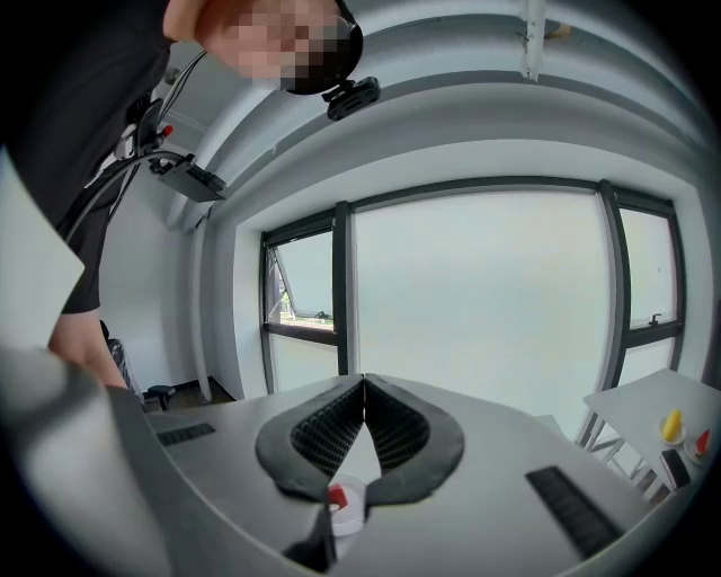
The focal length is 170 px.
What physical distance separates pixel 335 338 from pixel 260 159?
3.976 feet

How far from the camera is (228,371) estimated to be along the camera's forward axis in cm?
132.5

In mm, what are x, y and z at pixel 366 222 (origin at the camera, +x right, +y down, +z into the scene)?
(16, -425, 1025)

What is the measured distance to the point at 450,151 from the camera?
533 millimetres

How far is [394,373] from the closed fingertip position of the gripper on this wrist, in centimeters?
97.2

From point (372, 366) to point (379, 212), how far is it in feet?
3.144

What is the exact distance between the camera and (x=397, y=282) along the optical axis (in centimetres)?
94.6

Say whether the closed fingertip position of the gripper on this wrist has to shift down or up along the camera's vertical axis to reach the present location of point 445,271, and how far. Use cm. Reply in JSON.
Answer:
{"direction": "up", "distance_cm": 15.3}

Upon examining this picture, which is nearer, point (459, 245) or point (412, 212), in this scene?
point (459, 245)

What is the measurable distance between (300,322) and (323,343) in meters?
0.545

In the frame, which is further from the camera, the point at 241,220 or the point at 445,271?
the point at 241,220

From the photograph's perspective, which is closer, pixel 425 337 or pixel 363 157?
pixel 363 157

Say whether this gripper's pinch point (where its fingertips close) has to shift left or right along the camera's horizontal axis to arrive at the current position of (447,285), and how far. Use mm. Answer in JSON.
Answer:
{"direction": "right", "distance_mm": 435}

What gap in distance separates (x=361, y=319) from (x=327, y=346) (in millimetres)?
331

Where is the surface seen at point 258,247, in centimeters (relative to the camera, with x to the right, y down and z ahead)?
(-94.1, -38.4, 135.6)

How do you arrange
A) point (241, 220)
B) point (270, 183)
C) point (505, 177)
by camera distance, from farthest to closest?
point (241, 220)
point (270, 183)
point (505, 177)

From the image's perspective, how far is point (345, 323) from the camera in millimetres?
997

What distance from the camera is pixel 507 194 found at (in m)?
0.666

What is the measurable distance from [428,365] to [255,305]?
141.6cm

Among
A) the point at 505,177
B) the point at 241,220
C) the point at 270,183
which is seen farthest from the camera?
the point at 241,220

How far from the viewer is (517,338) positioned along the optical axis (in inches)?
26.05

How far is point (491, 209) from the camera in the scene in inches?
27.97

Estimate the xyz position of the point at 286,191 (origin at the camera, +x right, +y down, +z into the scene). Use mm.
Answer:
(-458, -588, 875)

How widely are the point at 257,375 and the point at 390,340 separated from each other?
1.270 meters

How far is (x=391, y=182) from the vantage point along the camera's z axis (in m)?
0.785

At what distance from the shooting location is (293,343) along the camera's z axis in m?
1.306

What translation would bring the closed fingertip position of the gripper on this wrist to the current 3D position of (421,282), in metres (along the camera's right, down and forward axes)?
(0.315, -0.096, 0.778)
